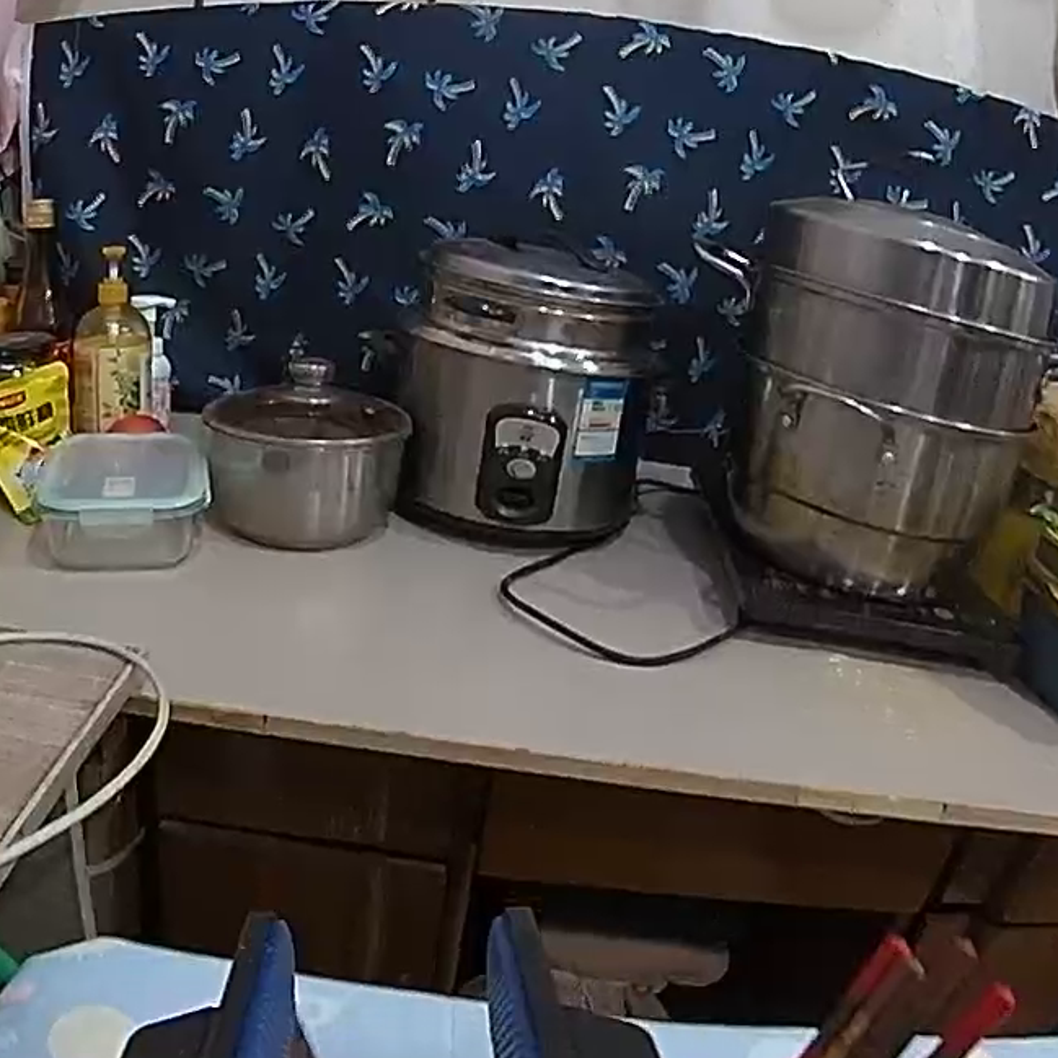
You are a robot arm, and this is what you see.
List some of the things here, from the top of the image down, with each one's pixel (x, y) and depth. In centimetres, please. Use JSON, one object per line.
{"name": "silver rice cooker", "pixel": [524, 385], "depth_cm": 84.2}
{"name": "steel pot with lid", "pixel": [304, 462], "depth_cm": 84.7}
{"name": "glass food container", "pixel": [111, 501], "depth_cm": 79.4}

